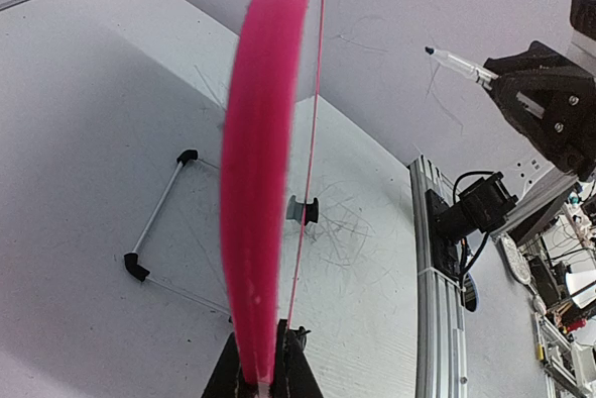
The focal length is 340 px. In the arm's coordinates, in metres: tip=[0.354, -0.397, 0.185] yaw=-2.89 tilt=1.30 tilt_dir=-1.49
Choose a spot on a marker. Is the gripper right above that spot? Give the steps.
Marker: pixel (467, 68)
Going straight down, the gripper lands at: (137, 392)
Offset right in the image: about 0.080 m
Offset up in the image: about 0.123 m
Image right, in the arm's axes = (cos(yaw), sin(yaw)) = (cos(-2.89), sin(-2.89)) = (-0.969, -0.249)
Image up, in the arm's axes = (-sin(yaw), cos(yaw)) = (0.249, -0.969)
Move = offset right * image right + offset up * image up = 0.080 * (-0.969, -0.249) + 0.123 * (0.249, -0.969) = (-0.047, -0.139) m
Goal = tip + move = (0.354, -0.397) + (-0.047, -0.139) = (0.307, -0.536) m
Distance to move = sqrt((-0.047)^2 + (-0.139)^2) = 0.147 m
Lined up (within 0.02 m)? 0.147 >= 0.02, so no
